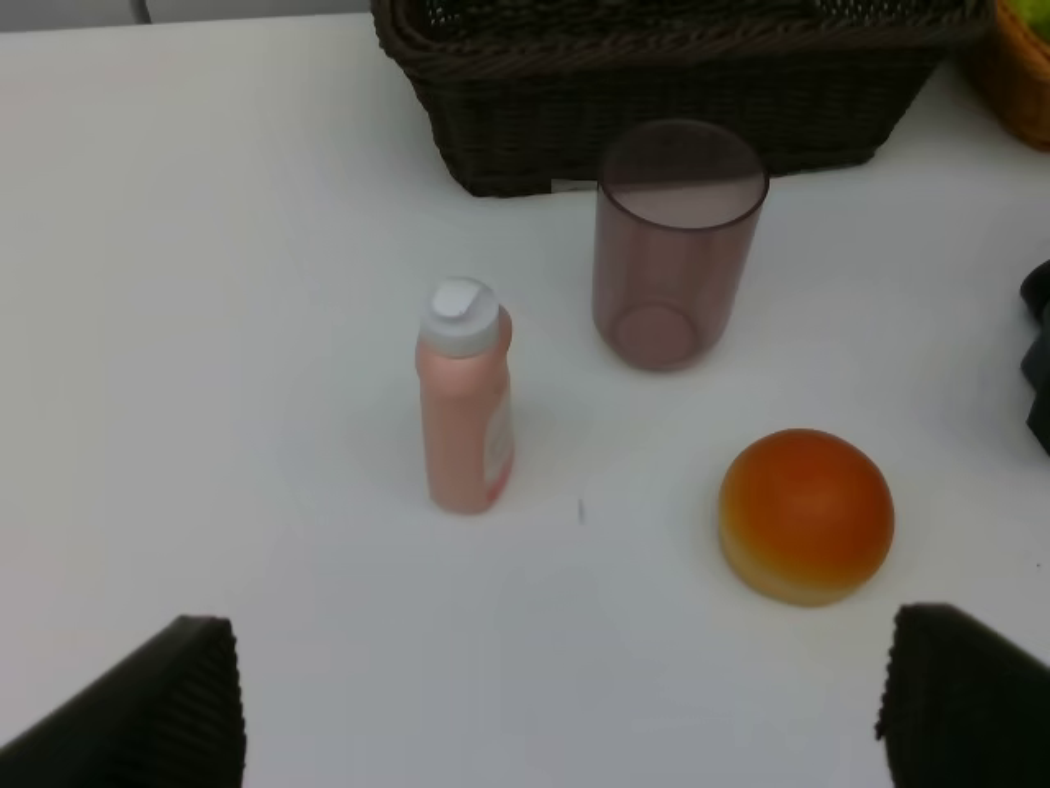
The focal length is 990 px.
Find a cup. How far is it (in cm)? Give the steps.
Location: (683, 187)
Endpoints: (628, 362), (701, 123)
Size in the image = sqrt((701 - 628)^2 + (362 - 123)^2) = 250 px
Actual size ≈ 11.1 cm
Depth = focal length * actual size / size in the image = 990 * 11.1 / 250 = 44.0 cm
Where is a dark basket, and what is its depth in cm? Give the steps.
Location: (527, 86)
Endpoints: (419, 97), (913, 97)
Size in the image = 913 - 419 = 494 px
Actual size ≈ 24.6 cm
Depth = focal length * actual size / size in the image = 990 * 24.6 / 494 = 49.3 cm
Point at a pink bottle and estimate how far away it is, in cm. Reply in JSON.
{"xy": [465, 329], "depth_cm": 33.1}
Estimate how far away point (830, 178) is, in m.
0.55
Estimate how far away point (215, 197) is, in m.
0.53
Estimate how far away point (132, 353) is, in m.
0.46
